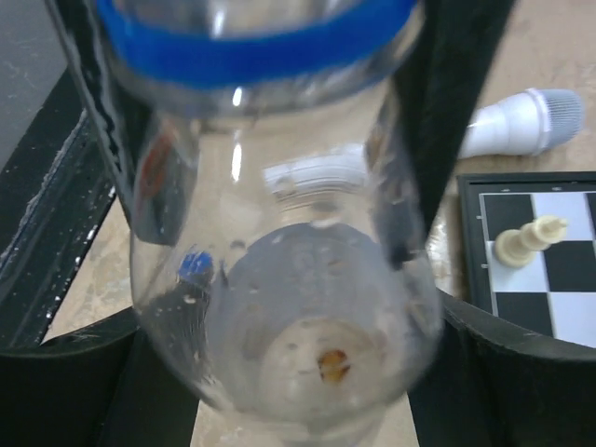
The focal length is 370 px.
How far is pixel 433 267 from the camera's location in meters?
0.273

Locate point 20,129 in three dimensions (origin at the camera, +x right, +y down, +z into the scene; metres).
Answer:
(-0.268, -0.093, 0.340)

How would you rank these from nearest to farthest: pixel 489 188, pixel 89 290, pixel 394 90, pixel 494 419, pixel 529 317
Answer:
1. pixel 394 90
2. pixel 494 419
3. pixel 529 317
4. pixel 489 188
5. pixel 89 290

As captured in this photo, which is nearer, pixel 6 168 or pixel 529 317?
pixel 529 317

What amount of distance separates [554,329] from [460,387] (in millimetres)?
199

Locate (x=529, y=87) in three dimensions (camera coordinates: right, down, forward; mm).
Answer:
(190, -121, 308)

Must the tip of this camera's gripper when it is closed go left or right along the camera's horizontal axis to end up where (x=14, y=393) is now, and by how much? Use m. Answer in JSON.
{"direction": "left", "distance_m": 0.039}

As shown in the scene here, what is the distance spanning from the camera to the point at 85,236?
0.308 metres

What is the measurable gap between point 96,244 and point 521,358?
32.7 cm

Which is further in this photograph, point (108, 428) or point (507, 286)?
point (507, 286)

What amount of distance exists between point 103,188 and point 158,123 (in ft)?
1.021

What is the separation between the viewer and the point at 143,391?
8.4cm

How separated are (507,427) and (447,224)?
230 millimetres

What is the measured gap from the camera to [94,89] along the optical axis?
0.044 m

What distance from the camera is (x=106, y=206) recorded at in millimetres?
314

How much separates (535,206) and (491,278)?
0.208 ft

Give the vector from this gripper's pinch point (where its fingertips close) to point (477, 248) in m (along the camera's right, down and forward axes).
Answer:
(0.121, -0.005, 0.105)

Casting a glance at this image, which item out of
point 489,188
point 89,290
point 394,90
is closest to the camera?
point 394,90

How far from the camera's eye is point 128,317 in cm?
9.1

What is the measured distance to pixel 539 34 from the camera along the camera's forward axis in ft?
1.055

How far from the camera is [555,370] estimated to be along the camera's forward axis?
0.167 ft

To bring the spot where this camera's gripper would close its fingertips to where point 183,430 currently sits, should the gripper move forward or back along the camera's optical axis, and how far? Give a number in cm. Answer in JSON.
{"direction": "back", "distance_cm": 3.9}

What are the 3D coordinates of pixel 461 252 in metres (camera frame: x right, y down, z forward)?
(0.117, 0.018, 0.274)

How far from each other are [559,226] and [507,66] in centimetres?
18.6

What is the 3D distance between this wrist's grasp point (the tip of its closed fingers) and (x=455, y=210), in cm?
18.1

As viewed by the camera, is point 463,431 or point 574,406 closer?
point 574,406

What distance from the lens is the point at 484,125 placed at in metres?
0.262
